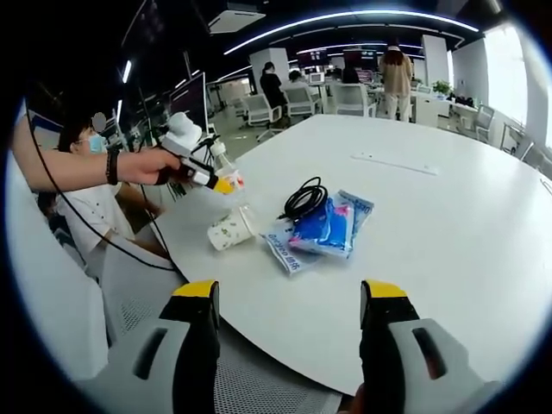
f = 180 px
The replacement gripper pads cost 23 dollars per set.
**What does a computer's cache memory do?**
Cache memory keeps frequently used data close to the processor so it can be accessed quickly.

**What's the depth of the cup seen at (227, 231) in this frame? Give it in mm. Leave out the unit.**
324

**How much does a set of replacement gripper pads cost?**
23 dollars

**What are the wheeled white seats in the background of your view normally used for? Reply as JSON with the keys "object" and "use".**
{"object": "office chair", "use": "sitting on"}

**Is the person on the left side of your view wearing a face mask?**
Yes, the person on the left is wearing a face mask.

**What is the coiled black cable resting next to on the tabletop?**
The blue packet

